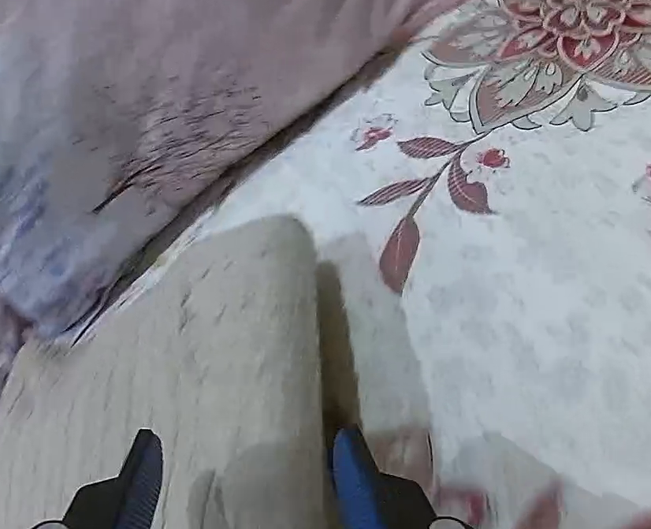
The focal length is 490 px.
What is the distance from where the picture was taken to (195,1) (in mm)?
228

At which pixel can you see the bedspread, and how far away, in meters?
(604, 279), 0.144 meters

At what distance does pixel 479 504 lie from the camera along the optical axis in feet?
0.428

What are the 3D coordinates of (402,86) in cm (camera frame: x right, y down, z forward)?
(4.6, -10.1, 26.2)

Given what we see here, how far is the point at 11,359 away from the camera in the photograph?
350 mm

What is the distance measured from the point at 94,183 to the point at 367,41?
0.630 ft

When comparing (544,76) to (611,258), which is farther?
(544,76)

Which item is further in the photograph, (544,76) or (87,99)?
(87,99)

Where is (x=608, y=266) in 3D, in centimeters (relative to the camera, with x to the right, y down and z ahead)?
(9.7, -0.2, 14.6)

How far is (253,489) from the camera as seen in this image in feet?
0.446

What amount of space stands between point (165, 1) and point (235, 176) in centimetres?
13.0

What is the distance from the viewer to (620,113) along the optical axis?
0.169m

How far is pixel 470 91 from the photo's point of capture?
0.748 ft

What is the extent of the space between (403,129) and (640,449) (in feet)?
0.605

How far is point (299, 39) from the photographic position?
0.256m

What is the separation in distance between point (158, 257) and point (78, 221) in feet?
0.209

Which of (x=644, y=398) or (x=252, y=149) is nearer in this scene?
(x=644, y=398)

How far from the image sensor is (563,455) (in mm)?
124
